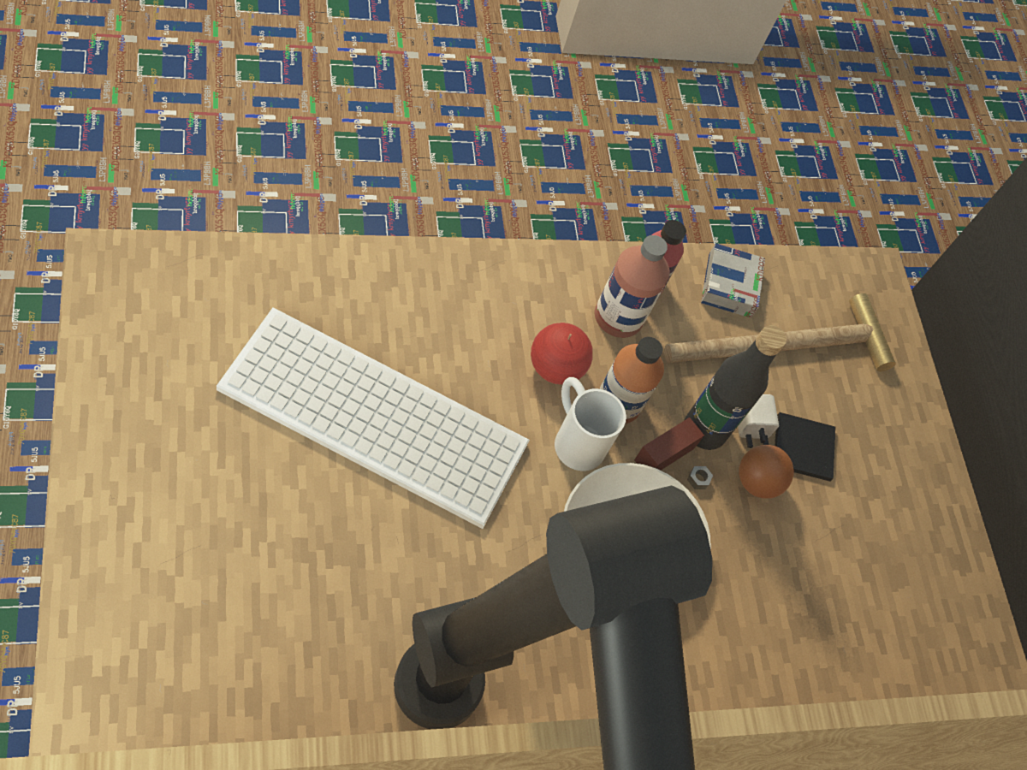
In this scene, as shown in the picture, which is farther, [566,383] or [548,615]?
[566,383]

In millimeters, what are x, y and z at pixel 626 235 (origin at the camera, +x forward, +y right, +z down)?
(2551, 234, -309)

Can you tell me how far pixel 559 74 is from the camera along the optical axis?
107.55 inches

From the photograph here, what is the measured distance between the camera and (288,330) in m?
1.513

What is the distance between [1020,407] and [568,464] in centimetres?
64.1

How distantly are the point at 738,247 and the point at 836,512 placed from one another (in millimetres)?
408

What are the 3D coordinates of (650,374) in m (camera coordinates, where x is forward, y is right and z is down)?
(1.473, 0.164, -0.013)

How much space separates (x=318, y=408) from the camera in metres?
1.470

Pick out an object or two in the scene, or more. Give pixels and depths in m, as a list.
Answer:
- tile (807, 445): 1.592 m
- box (733, 281): 1.673 m

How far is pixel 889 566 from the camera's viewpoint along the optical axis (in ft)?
5.053

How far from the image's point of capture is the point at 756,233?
262.3 cm

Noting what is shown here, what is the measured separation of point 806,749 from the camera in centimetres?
101.3

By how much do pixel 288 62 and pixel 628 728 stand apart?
83.46 inches

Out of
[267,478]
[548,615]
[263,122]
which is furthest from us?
[263,122]

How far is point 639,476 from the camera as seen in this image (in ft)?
4.934

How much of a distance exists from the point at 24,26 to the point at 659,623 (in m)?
2.238

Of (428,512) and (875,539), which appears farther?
(875,539)

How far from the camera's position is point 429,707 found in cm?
130.6
